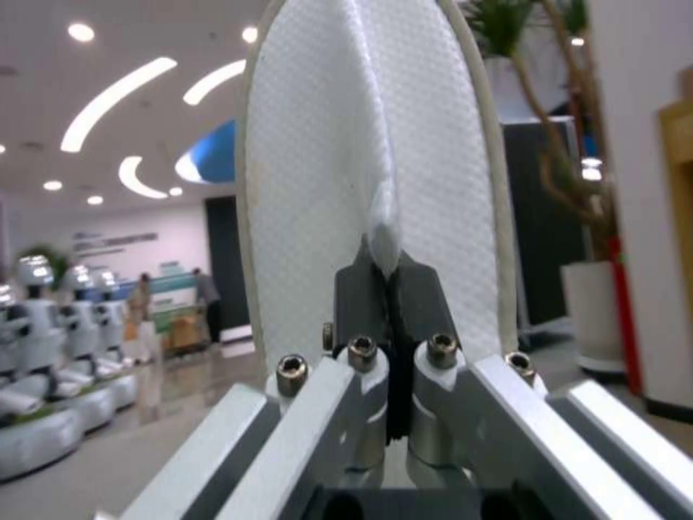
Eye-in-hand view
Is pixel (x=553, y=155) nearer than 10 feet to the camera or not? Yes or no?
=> yes
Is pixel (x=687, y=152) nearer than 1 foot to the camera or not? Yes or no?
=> no
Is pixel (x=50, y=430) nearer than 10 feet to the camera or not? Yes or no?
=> yes
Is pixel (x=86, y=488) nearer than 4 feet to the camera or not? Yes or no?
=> no
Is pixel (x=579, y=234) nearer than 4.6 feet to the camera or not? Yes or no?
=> no
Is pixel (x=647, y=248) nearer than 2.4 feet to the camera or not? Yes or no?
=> no
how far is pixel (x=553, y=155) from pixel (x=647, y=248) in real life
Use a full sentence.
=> The estimated distance from pixel (x=553, y=155) to pixel (x=647, y=248) is 2.5 feet.
